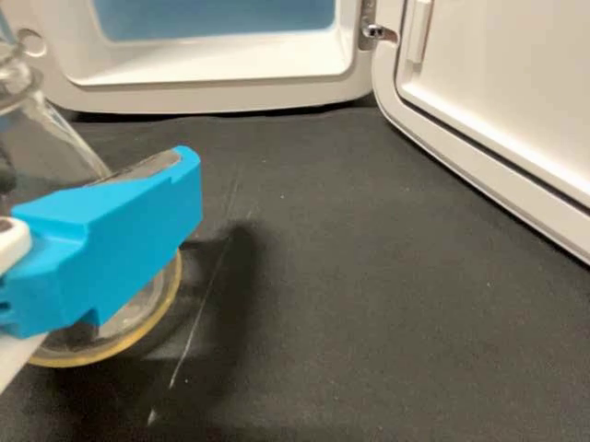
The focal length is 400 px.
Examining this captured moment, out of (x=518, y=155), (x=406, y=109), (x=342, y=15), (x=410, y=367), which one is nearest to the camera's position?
(x=410, y=367)

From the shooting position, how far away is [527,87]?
20.2 cm

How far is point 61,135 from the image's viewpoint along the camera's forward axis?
142mm

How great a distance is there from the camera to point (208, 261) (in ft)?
0.730

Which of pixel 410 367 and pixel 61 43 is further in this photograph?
pixel 61 43

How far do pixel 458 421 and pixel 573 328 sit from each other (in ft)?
0.252

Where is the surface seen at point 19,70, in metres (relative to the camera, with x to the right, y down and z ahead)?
(-0.086, -0.047, 0.127)

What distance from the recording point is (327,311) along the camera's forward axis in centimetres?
19.7

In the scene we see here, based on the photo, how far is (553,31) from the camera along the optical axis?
0.596 feet

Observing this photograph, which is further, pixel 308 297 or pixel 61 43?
pixel 61 43

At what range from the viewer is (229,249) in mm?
229

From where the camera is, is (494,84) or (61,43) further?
(61,43)

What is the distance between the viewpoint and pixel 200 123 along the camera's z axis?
0.327 meters

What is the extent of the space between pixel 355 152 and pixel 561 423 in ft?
0.638

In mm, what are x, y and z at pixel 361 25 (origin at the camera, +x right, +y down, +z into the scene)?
(48, -140, 291)

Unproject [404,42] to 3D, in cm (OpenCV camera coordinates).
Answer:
(7.0, -11.4, 26.0)

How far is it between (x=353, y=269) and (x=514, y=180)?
0.101 meters

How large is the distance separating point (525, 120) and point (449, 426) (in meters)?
0.153

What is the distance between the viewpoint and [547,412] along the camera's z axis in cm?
16.0

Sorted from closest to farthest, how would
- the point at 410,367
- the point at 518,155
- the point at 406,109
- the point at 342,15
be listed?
the point at 410,367 < the point at 518,155 < the point at 406,109 < the point at 342,15

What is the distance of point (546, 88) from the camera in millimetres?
194

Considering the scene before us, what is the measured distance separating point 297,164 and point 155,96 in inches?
5.31

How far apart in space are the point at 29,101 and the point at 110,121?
223mm
